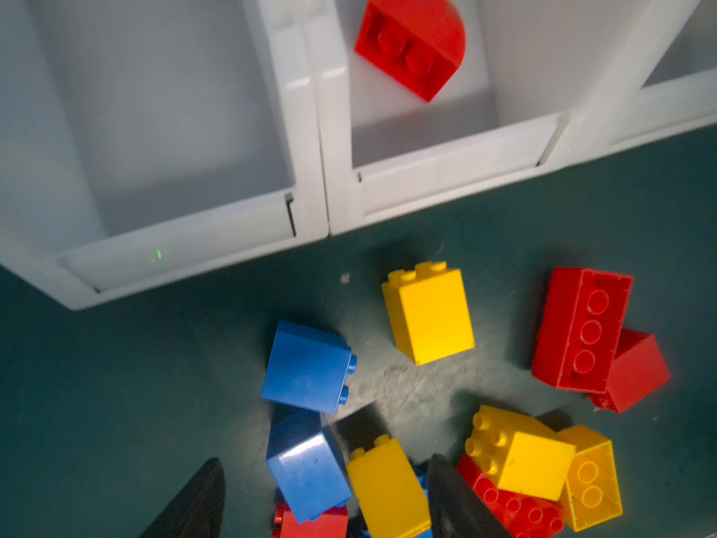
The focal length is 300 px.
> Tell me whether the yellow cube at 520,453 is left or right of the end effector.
Confirmed: right.
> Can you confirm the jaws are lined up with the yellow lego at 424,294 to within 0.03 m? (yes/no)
No
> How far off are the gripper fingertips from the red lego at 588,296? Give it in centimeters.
roughly 17.4 cm
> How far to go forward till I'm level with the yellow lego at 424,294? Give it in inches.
Roughly 2.8 in.
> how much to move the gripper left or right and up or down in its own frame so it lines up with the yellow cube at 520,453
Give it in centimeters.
It's 10.9 cm right and 6.4 cm down in the gripper's frame.
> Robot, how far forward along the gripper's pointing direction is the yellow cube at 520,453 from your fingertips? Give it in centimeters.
4.8 cm forward.
